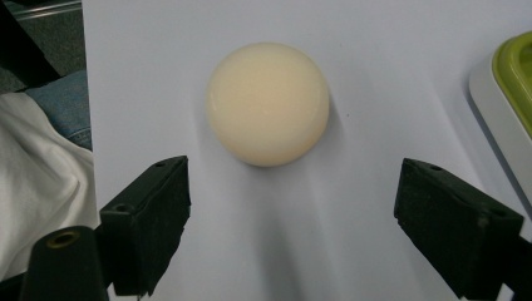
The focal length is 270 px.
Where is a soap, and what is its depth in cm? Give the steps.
Pixel: (266, 109)
Endpoints: (206, 104), (329, 104)
Apparent size = 329 - 206 = 123 px
Real size ≈ 6.3 cm
Distance = focal length · real size / apparent size = 270 · 6.3 / 123 = 13.8 cm
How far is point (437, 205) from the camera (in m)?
0.074
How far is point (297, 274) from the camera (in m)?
0.145
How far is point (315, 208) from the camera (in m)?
0.154
